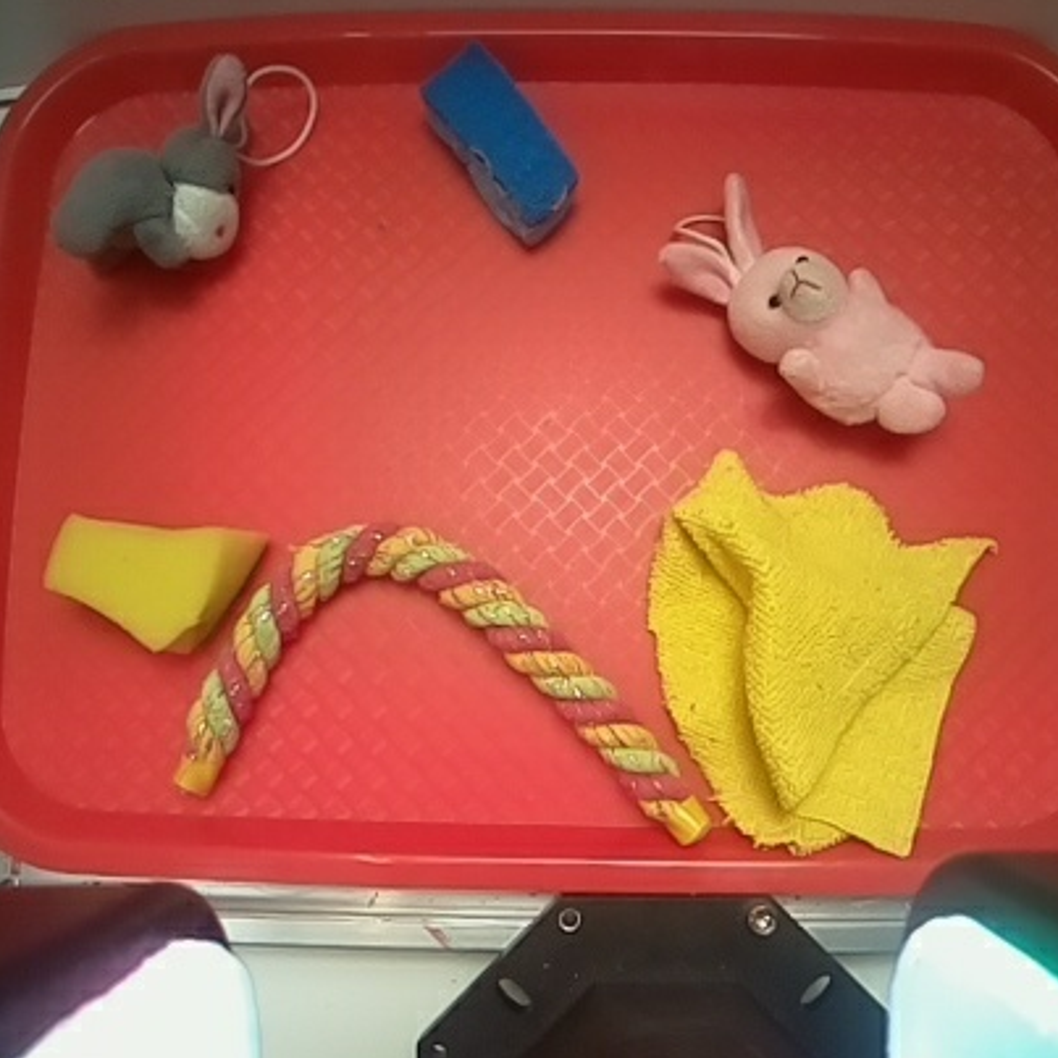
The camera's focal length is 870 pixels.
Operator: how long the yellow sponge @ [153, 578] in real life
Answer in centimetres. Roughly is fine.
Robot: It measures roughly 6 centimeters.
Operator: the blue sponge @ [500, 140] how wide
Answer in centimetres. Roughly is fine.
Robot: Roughly 3 centimeters.
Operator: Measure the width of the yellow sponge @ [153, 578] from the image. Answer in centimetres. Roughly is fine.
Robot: About 4 centimeters, judging by the image.
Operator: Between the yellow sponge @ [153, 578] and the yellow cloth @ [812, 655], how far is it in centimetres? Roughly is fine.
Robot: Roughly 22 centimeters in a straight line.
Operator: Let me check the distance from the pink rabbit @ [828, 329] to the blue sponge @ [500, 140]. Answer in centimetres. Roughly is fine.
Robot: Roughly 13 centimeters in a straight line.
